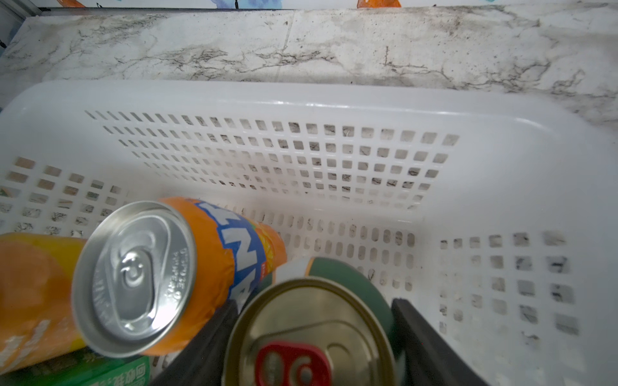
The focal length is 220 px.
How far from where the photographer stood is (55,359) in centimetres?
12.9

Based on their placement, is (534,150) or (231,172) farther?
(231,172)

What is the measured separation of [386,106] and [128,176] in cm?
22.1

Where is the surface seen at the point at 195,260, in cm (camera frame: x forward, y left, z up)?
(8.0, 4.3, -2.4)

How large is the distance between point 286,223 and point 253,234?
0.250ft

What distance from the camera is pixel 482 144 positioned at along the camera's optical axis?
4.22 inches

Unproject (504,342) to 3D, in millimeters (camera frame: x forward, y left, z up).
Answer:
(107, -96, -70)

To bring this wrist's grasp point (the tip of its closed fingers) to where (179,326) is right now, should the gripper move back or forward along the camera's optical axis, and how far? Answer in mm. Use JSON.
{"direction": "back", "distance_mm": 18}

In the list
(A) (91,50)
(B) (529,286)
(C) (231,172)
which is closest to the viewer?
(B) (529,286)

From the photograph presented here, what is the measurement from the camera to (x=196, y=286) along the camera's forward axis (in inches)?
3.11

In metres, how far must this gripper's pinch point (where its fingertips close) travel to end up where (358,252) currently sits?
0.10

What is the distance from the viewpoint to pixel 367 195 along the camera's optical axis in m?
0.17

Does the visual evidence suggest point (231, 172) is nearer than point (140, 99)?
No

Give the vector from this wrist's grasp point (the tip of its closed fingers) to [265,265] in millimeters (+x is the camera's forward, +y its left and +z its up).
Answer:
(31, 27, 11)

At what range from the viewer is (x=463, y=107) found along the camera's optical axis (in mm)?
99

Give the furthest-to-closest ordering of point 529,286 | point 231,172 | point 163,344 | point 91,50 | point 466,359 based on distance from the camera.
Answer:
point 91,50 > point 231,172 > point 466,359 > point 529,286 > point 163,344

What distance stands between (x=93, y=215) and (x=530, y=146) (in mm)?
286

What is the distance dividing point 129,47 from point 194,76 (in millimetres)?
135

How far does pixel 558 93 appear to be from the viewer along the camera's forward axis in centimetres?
19.9

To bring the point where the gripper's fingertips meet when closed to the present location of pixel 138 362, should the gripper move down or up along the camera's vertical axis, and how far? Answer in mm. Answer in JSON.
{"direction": "down", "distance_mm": 74}

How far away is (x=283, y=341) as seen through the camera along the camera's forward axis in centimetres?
7.1

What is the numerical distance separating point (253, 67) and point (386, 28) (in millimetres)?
163

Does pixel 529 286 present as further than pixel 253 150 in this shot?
No

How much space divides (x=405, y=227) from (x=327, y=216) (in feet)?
0.22

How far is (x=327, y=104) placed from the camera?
11.2cm

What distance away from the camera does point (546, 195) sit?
0.313 ft

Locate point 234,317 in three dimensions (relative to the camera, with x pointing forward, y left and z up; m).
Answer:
(0.088, 0.031, -0.047)
